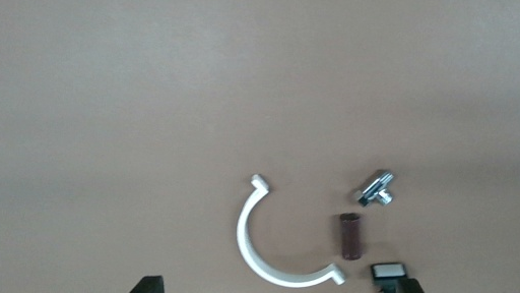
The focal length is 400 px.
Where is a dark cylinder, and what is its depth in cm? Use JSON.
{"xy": [349, 220], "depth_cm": 54.5}
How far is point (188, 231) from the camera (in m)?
0.582
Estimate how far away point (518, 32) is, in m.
0.513
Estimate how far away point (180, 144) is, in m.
0.556
